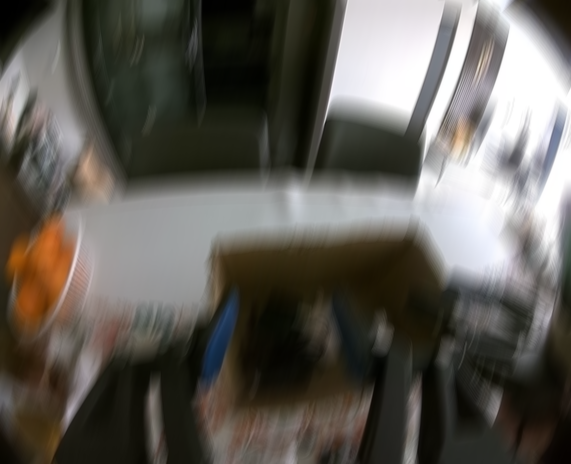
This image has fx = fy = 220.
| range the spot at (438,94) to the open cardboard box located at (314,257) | 2958 millimetres |
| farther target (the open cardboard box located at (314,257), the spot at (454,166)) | the spot at (454,166) |
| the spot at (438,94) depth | 1678 millimetres |
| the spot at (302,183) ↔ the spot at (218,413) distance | 466 millimetres |
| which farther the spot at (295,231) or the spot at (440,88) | the spot at (440,88) |
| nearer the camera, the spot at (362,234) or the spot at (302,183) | the spot at (362,234) |
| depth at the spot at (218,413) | 218 millimetres |
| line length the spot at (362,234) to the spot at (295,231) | 200 millimetres |
